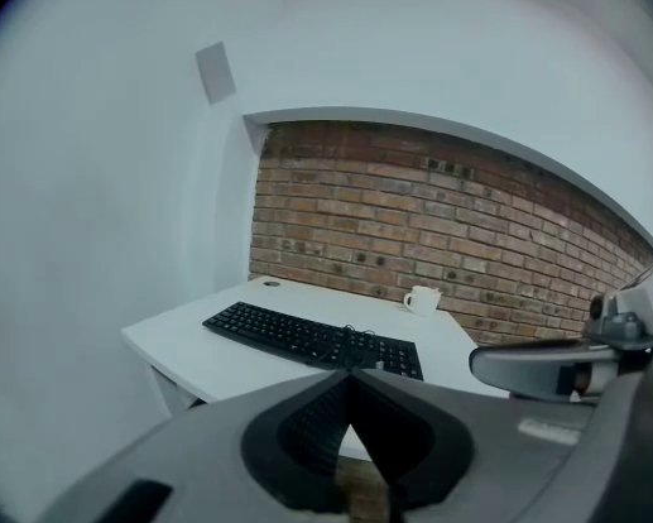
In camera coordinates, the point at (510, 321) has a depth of 587 millimeters.
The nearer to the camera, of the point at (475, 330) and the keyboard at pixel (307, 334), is the keyboard at pixel (307, 334).
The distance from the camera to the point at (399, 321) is 532 millimeters.
